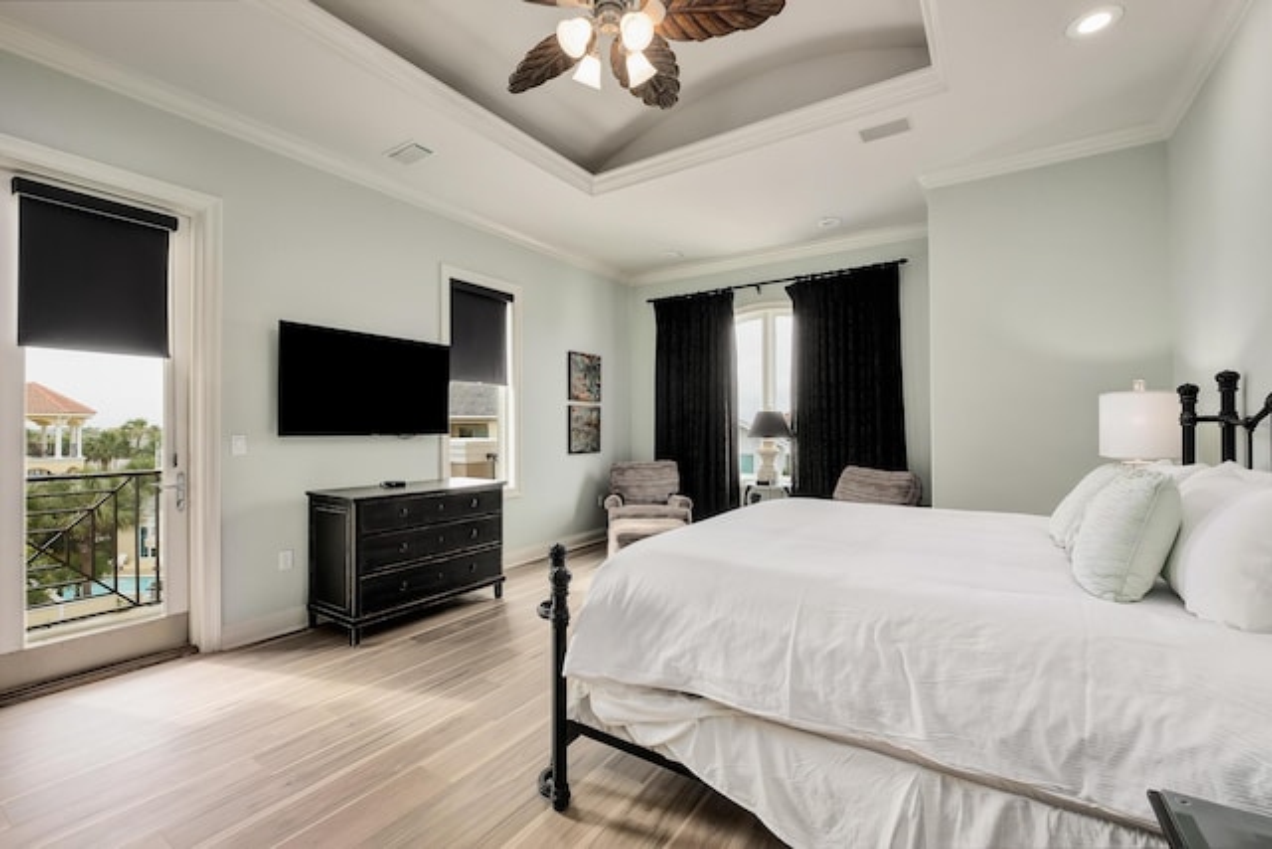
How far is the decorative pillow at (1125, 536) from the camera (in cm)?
141.3
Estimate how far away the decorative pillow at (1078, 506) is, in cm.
201.4
